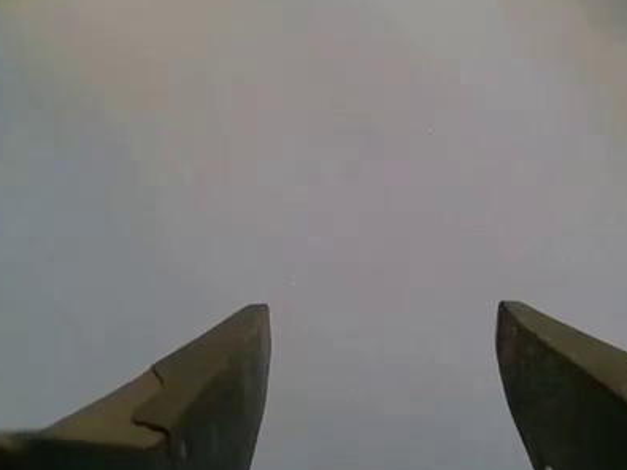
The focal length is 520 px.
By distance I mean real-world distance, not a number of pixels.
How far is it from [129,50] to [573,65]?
24.1 centimetres

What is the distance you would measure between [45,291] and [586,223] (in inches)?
8.82

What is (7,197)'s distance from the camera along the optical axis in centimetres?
25.6

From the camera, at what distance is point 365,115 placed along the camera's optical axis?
0.812ft

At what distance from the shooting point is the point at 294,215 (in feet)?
0.73

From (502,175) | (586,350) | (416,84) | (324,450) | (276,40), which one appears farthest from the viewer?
(276,40)

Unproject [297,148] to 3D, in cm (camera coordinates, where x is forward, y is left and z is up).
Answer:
(24.3, 0.7, 4.0)

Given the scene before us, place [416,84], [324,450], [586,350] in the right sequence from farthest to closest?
[416,84]
[324,450]
[586,350]

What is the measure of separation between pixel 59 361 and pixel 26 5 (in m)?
0.27

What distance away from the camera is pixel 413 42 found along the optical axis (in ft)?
0.89

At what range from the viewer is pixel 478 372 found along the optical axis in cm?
17.6

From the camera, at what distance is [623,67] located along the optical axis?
0.24 m

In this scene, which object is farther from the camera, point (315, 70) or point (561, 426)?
point (315, 70)

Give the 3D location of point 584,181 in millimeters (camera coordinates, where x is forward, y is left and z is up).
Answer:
(209, -112, 22)

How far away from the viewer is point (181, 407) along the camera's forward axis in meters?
0.06

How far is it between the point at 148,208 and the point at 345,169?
91 mm

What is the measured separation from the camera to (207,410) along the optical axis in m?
0.07

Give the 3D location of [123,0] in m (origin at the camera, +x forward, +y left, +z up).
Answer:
(0.336, 0.121, 0.149)

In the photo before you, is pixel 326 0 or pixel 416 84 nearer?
pixel 416 84

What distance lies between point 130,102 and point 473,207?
0.612 feet

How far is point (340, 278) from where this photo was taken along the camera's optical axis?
0.20 meters

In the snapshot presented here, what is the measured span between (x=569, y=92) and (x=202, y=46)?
0.19 metres

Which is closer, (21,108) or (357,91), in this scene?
(357,91)
